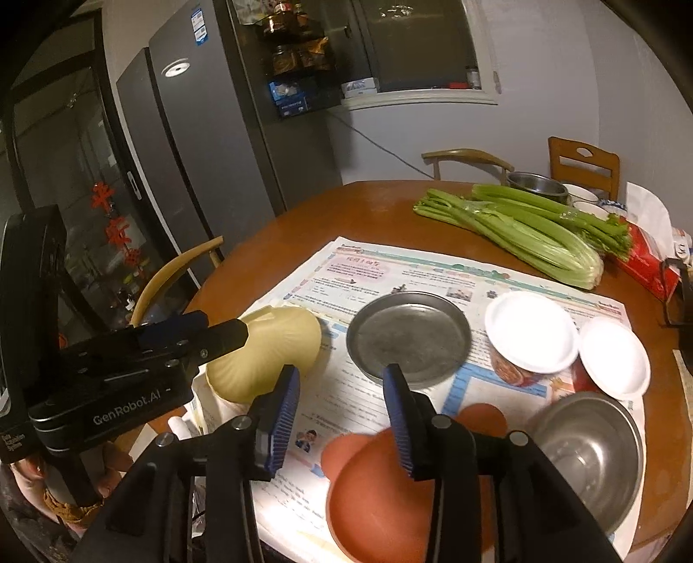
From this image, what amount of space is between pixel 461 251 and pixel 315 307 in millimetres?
257

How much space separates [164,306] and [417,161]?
1876mm

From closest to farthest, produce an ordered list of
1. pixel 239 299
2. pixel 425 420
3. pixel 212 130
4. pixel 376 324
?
pixel 425 420 → pixel 376 324 → pixel 239 299 → pixel 212 130

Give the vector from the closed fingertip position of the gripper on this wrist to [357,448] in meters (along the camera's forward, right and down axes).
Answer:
(0.062, 0.010, 0.081)

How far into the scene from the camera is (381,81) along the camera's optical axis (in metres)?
1.01

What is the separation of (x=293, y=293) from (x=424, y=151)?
122.7 centimetres

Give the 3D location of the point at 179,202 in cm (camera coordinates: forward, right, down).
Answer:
(115.8, -88.4, -53.7)

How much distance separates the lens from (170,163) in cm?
97.9

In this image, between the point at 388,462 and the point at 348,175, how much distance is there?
154.1 cm

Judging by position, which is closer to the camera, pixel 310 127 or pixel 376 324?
pixel 376 324

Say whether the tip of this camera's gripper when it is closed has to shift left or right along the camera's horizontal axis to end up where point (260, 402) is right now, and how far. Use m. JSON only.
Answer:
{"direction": "left", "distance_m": 0.032}

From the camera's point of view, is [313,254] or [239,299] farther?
[313,254]

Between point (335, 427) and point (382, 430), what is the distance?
5.4 centimetres

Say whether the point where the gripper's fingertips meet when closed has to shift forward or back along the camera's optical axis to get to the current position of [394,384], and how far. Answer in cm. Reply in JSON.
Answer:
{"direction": "back", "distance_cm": 3.2}

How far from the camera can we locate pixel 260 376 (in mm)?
292

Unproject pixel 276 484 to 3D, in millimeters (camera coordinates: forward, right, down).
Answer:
(200, -62, 170)

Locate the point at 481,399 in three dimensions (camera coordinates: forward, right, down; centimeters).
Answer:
(22.3, 13.5, 9.5)

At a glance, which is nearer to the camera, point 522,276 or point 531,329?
point 531,329

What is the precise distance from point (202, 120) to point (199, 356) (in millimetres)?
1108

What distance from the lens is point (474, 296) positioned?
32.6cm

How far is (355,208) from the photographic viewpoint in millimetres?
623

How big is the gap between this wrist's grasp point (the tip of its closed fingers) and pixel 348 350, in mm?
156

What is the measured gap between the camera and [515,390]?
0.714ft

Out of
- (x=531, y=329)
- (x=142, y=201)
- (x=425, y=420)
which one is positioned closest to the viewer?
(x=425, y=420)

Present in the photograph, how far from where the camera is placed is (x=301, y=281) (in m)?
0.43

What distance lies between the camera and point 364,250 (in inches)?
18.28

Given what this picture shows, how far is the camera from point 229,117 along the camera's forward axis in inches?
28.75
